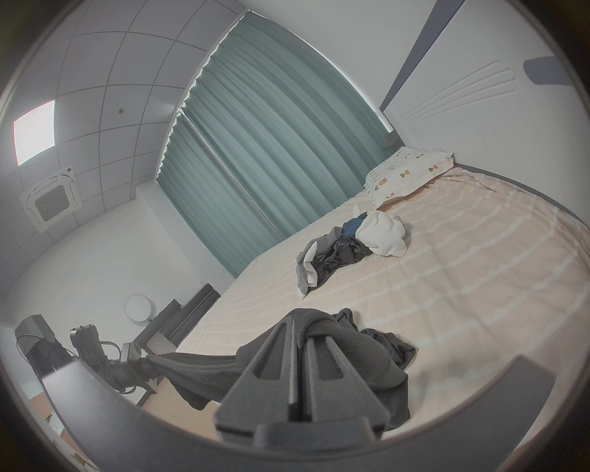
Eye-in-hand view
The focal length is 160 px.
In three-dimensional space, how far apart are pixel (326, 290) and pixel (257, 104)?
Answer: 193.2 centimetres.
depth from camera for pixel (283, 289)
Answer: 73.5 centimetres.
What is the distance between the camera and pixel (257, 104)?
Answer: 142.1 centimetres.
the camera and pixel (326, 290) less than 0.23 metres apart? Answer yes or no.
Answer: No.
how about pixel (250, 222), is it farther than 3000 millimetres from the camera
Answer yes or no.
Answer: No.
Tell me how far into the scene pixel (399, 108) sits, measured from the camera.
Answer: 61.2 centimetres.
